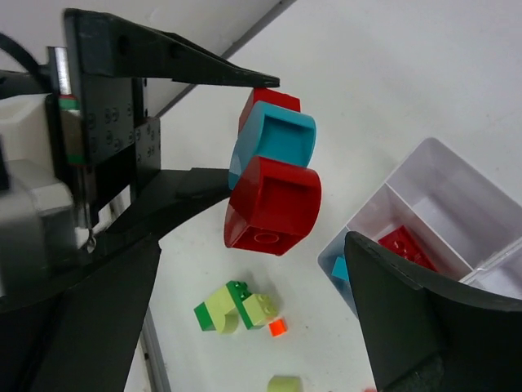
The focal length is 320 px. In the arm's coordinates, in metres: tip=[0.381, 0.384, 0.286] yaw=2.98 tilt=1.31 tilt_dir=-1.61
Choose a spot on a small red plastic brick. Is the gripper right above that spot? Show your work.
Small red plastic brick: at (400, 241)
Spot straight below the gripper: (280, 255)
Error right in the picture: about 0.056 m
Error up in the picture: about 0.049 m
Picture right, in the arm's axes = (cos(yaw), sin(yaw)) = (cos(2.98), sin(2.98)) = (-0.987, 0.161)
Picture up, in the arm's axes = (-sin(yaw), cos(yaw)) = (-0.161, -0.987)
Move = error right * picture right + error up * picture up = 0.056 * (-0.987, 0.161) + 0.049 * (-0.161, -0.987) = (-0.063, -0.039) m
New position = tip + move = (0.381, 0.384) + (-0.063, -0.039) = (0.318, 0.345) m
Distance to move = sqrt((-0.063)^2 + (-0.039)^2) = 0.074 m
Lined up (within 0.02 m)? 0.074 >= 0.02, so no
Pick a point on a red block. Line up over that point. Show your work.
Red block: at (274, 203)
Spot straight below the gripper: (280, 255)
Error right in the picture: about 0.013 m
Error up in the picture: about 0.016 m
Picture right, in the arm's axes = (cos(yaw), sin(yaw)) = (cos(2.98), sin(2.98)) = (-0.987, 0.161)
Picture up, in the arm's axes = (-sin(yaw), cos(yaw)) = (-0.161, -0.987)
Move = error right * picture right + error up * picture up = 0.013 * (-0.987, 0.161) + 0.016 * (-0.161, -0.987) = (-0.015, -0.014) m
New position = tip + move = (0.381, 0.384) + (-0.015, -0.014) = (0.366, 0.370) m
Distance to move = sqrt((-0.015)^2 + (-0.014)^2) = 0.021 m
Lined up before the move (within 0.02 m)? 0.021 >= 0.02, so no
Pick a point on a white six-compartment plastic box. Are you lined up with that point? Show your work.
White six-compartment plastic box: at (462, 220)
Spot straight below the gripper: (280, 255)
Error right in the picture: about 0.118 m
Error up in the picture: about 0.065 m
Picture right, in the arm's axes = (cos(yaw), sin(yaw)) = (cos(2.98), sin(2.98)) = (-0.987, 0.161)
Picture up, in the arm's axes = (-sin(yaw), cos(yaw)) = (-0.161, -0.987)
Move = error right * picture right + error up * picture up = 0.118 * (-0.987, 0.161) + 0.065 * (-0.161, -0.987) = (-0.127, -0.045) m
New position = tip + move = (0.381, 0.384) + (-0.127, -0.045) = (0.254, 0.339) m
Distance to move = sqrt((-0.127)^2 + (-0.045)^2) = 0.135 m
Lined up (within 0.02 m)? 0.135 >= 0.02, so no
